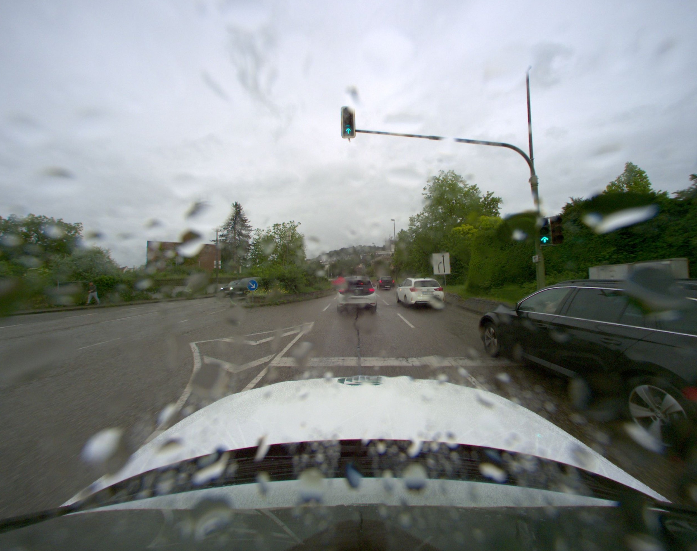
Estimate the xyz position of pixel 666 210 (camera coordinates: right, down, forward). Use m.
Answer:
(8.45, -1.69, 6.96)

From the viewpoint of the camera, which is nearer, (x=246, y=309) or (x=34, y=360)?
(x=34, y=360)

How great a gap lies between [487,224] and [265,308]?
2544 cm

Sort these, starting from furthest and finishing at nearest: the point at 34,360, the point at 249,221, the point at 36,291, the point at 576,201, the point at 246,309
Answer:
the point at 249,221, the point at 36,291, the point at 246,309, the point at 576,201, the point at 34,360

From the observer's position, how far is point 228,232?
6028 cm

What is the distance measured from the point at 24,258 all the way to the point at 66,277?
123ft

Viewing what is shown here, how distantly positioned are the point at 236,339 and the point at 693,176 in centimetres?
1198

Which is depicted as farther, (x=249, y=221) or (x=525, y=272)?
(x=249, y=221)

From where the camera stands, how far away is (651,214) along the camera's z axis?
23.6 ft

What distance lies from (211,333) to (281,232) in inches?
2478

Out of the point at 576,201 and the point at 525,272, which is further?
the point at 525,272

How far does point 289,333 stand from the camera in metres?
7.39

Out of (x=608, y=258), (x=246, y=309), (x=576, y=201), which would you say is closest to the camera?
(x=608, y=258)

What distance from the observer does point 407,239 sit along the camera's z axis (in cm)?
3816

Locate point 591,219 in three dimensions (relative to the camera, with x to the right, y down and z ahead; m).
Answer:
(8.01, -1.83, 8.69)

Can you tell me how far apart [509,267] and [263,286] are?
1391 centimetres

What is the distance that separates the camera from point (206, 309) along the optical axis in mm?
14094

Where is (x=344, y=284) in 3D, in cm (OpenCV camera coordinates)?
(-17, 37, 1148)

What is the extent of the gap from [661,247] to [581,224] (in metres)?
2.53

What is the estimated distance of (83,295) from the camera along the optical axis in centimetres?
2055

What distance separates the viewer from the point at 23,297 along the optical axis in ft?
61.2

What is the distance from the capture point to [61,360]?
5.48 meters

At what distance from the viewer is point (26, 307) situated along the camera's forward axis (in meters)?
18.5
